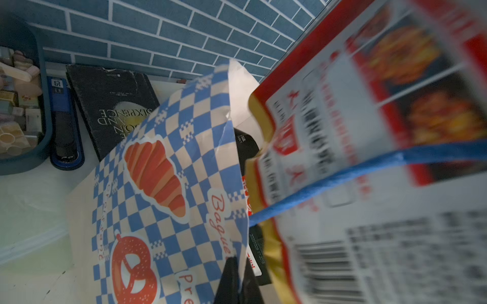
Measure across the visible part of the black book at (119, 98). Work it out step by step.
Real size ≈ 15.5 cm
Edge pixels: (81, 113), (151, 86)
Size in the image = √((151 − 81)² + (113 − 86)²) = 75 px
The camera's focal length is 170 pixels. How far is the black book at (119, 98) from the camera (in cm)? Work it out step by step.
Depth = focal length × real size / size in the image = 170 × 15.5 / 75 = 35.1 cm
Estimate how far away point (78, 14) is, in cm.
30.4
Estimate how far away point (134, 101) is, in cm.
37.6
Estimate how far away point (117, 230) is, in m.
0.150
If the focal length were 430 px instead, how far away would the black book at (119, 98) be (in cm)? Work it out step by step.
Depth = focal length × real size / size in the image = 430 × 15.5 / 75 = 88.9 cm
